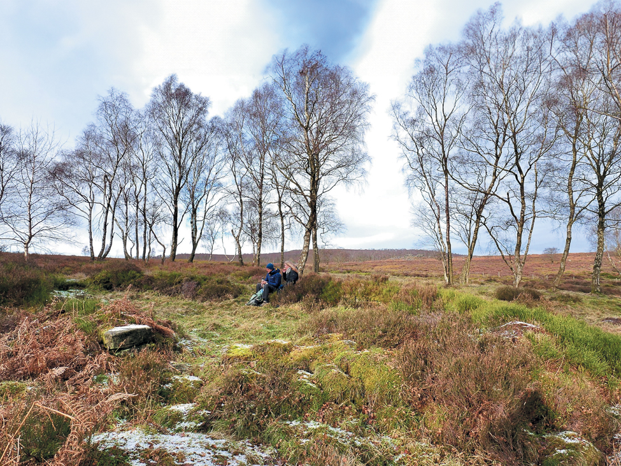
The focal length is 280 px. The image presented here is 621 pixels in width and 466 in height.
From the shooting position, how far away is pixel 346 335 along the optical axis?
521 centimetres

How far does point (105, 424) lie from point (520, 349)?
196 inches

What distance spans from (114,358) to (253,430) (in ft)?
8.12

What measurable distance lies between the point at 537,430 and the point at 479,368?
2.17 ft

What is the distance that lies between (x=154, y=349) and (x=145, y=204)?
73.9ft

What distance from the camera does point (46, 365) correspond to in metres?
3.54

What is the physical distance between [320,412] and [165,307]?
6.86 meters

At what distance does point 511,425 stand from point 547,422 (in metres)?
0.57

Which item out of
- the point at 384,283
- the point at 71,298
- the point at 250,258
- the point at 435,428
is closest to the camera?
the point at 435,428

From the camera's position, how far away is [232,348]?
4.95 m

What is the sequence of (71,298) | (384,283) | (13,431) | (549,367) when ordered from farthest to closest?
(384,283), (71,298), (549,367), (13,431)

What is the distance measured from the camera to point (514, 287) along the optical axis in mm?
12851

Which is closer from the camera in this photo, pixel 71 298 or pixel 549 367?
pixel 549 367

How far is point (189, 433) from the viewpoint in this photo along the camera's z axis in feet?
8.49

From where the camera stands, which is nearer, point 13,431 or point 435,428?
point 13,431

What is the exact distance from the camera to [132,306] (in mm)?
5490

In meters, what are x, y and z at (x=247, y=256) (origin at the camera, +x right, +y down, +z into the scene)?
(-17.95, 6.68, 78.40)

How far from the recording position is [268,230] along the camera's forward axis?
93.4 ft

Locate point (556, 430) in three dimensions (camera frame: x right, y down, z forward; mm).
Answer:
(2425, 1950, 2797)

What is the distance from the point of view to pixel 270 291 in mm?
9840

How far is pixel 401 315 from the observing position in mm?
5593

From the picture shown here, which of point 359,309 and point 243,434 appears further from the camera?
point 359,309

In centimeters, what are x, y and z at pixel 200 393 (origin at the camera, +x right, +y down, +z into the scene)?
(-129, 186, 322)
